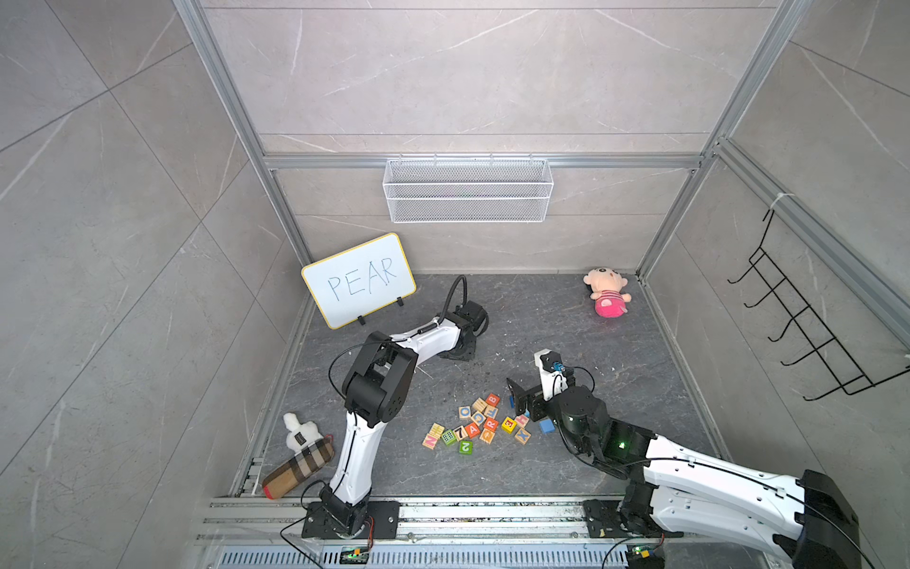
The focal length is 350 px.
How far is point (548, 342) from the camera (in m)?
1.05
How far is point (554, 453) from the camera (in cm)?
84.8
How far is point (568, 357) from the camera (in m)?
1.02
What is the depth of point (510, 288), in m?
1.19
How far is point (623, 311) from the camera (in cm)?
106.5
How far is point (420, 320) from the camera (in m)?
1.10
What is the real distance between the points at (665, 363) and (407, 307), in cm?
80.3
